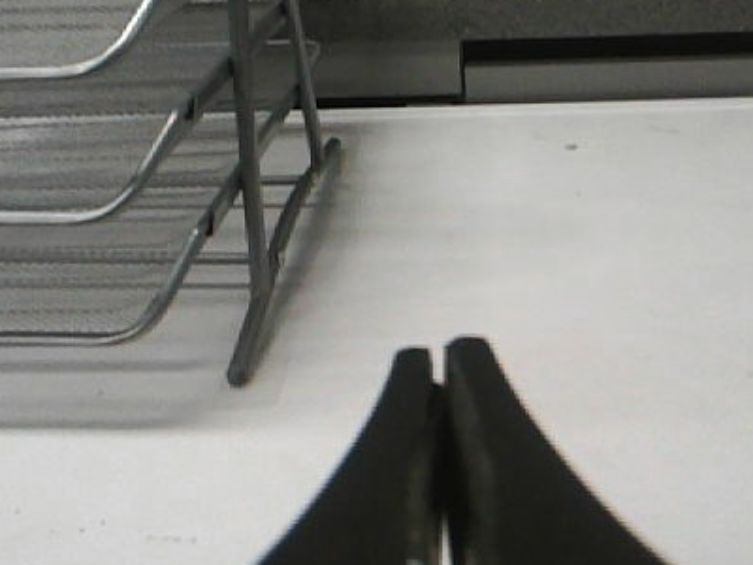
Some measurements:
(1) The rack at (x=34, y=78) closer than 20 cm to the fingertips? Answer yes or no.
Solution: no
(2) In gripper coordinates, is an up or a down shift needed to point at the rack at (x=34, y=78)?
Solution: down
